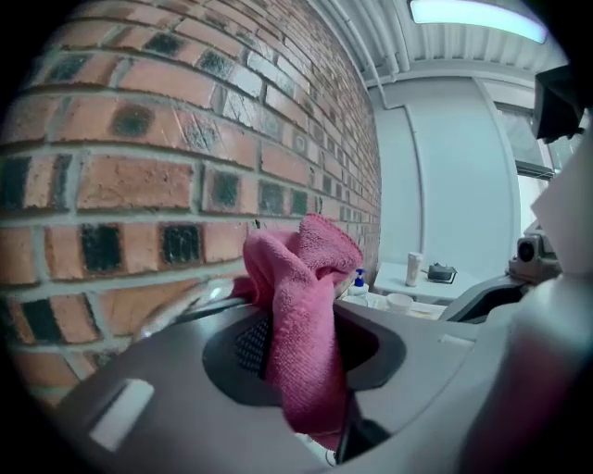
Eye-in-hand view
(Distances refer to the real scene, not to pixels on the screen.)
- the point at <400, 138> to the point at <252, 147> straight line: 1.54 m.
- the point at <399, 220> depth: 1.07 m.
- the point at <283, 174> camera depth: 0.22 m.
